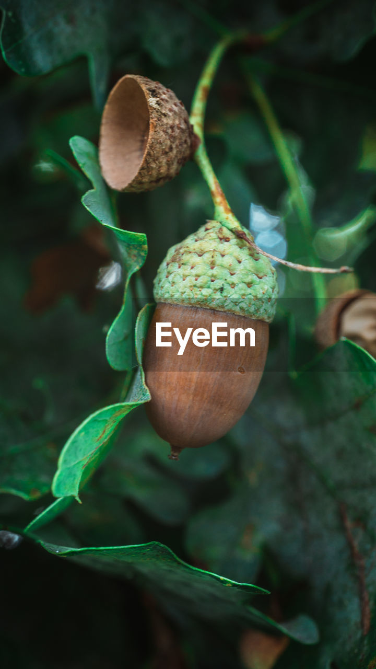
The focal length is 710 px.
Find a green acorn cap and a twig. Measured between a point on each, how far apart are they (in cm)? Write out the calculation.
Green acorn cap: at (218, 274), depth ≈ 9.4 cm
Twig: at (291, 181), depth ≈ 13.6 cm
Offset in the image plane ≈ 2.6 cm
Depth offset = 13.6 − 9.4 = 4.2 cm
Total distance = √(offset in the image plane² + depth offset²) = √(2.6² + 4.2²) = 4.9 cm
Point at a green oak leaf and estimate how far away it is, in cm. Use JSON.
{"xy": [183, 585], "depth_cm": 10.3}
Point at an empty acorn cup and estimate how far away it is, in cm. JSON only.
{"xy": [143, 136], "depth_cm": 10.1}
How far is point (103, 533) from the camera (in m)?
0.124
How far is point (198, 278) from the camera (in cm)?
9.5
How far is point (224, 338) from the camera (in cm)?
9.4
